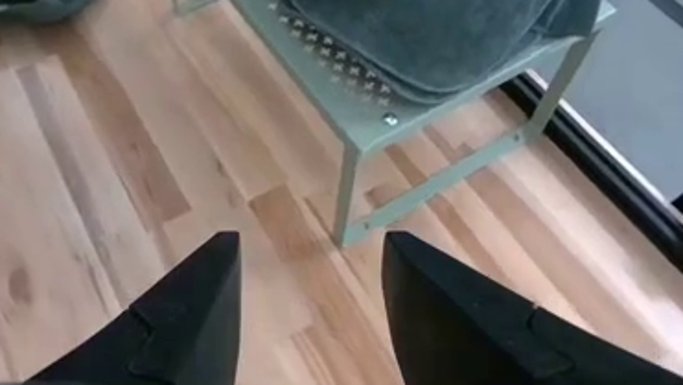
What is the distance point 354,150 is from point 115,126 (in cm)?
27.4

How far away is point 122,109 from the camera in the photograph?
550 mm

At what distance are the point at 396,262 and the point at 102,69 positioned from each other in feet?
1.80

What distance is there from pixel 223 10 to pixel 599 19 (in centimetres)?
36.6

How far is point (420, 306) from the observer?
8.9cm

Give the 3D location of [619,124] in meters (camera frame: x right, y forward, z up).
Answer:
(0.727, 1.672, 0.184)

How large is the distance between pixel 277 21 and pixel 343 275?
20.9 centimetres

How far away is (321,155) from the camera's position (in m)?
0.55

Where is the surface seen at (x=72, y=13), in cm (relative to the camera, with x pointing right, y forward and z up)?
(-28.3, 58.8, 18.8)

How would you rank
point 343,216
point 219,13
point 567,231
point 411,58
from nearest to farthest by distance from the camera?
point 411,58, point 343,216, point 567,231, point 219,13

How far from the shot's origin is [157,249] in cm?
48.8

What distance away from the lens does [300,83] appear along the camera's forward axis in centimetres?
40.0

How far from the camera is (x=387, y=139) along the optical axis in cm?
38.5

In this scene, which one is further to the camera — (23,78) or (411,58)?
(23,78)

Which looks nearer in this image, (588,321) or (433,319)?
(433,319)

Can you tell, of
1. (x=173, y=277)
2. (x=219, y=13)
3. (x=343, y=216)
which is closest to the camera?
(x=173, y=277)

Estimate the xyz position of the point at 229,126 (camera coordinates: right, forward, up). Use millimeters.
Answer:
(-106, 554, 63)

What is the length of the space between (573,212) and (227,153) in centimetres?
30.7

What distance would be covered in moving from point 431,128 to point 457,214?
0.09 metres

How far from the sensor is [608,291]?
1.682ft

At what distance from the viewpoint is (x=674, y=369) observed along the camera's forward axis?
48.8cm

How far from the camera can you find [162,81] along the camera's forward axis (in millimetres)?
570

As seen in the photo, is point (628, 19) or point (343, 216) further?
point (628, 19)
